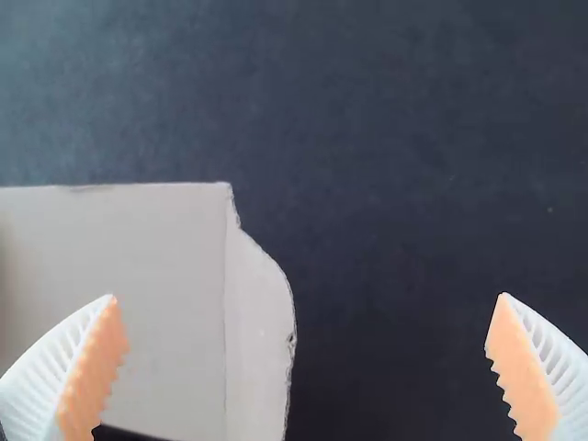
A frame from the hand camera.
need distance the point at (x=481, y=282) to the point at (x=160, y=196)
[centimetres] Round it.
21 centimetres or so.
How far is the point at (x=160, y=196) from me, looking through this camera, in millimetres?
Roughly 222 millimetres.
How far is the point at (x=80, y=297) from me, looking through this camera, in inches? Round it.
Approximately 9 inches.
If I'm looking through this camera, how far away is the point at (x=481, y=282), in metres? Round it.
About 0.31 metres from the camera.
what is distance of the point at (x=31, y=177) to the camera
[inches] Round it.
It's 16 inches away.
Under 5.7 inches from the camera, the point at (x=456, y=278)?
No.
